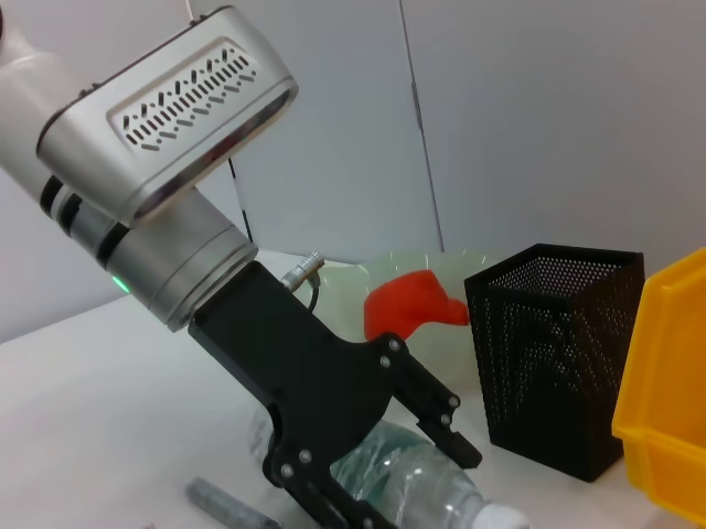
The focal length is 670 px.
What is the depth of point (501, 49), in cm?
58.0
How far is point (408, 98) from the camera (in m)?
0.681
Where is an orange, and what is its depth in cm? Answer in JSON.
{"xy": [410, 305], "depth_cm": 54.0}
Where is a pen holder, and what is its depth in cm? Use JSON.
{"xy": [552, 353], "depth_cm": 35.3}
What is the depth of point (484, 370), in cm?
39.7
